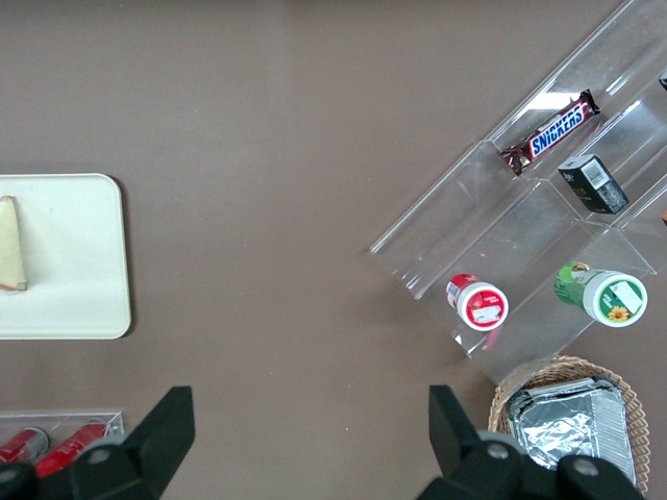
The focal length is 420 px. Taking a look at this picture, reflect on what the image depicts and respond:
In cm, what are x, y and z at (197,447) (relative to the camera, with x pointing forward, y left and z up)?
(66.8, 22.9, -32.2)

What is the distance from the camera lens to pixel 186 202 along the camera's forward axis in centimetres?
61.9

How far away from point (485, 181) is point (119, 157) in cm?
53.5

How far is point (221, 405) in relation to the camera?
661 mm

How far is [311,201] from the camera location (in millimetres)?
611

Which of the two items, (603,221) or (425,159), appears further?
(425,159)

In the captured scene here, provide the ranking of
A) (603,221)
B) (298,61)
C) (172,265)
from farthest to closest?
(172,265), (298,61), (603,221)

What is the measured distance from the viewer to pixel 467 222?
1.979ft

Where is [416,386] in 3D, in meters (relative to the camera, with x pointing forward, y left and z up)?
(0.646, -0.119, -0.219)

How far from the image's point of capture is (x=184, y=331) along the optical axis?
647 mm

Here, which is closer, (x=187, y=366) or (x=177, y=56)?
(x=177, y=56)

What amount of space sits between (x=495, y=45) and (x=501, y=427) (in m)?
0.526

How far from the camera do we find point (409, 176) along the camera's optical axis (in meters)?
0.600

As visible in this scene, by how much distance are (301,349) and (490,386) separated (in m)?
0.300

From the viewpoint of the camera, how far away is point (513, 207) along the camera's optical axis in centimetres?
59.6

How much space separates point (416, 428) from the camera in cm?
65.8

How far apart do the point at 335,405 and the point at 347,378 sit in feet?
0.163

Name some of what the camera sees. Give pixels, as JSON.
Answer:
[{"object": "sandwich", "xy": [10, 245]}]
